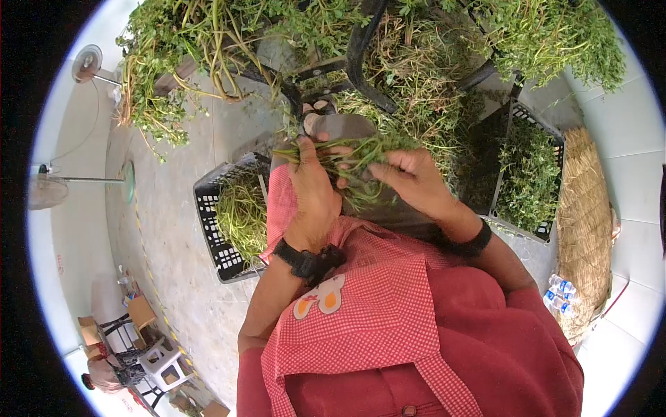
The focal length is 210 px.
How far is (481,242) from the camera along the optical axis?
25.1 cm

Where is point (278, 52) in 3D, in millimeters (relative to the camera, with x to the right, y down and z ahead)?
(-454, -986, 982)

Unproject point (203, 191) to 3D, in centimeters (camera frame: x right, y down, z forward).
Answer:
(-66.1, -9.2, 77.5)

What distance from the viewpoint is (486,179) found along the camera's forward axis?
706mm

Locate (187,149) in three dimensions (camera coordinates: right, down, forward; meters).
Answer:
(-1.095, -0.419, 1.054)

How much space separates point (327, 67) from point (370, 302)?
1.856 feet

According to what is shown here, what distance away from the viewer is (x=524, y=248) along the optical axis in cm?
87.0

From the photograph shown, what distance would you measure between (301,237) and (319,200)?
0.165 ft

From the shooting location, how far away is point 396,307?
0.621 feet

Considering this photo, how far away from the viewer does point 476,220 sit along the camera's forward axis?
24.5 cm

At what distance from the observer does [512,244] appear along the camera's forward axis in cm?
89.2

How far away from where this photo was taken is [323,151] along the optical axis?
28.5 cm

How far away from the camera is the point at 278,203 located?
15.93 inches

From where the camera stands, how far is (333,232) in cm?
34.5
